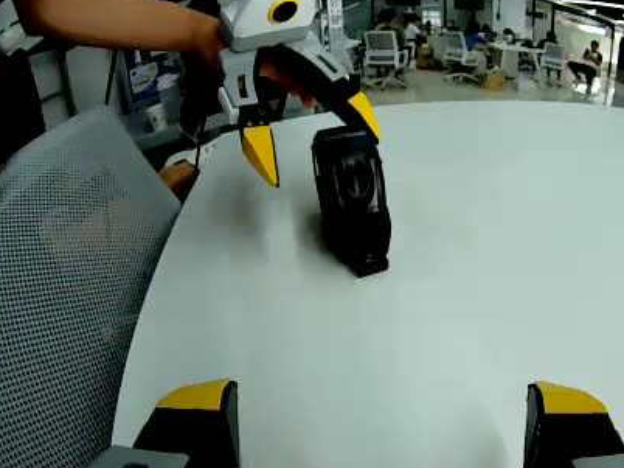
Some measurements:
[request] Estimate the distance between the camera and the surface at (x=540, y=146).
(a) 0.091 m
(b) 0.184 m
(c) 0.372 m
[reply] c
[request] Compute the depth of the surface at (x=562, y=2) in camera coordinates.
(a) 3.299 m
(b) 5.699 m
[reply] a
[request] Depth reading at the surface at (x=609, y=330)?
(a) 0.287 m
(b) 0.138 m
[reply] b
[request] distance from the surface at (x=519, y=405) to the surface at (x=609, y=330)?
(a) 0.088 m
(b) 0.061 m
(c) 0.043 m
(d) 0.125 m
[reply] a
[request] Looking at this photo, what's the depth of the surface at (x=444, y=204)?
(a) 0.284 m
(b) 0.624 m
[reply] a
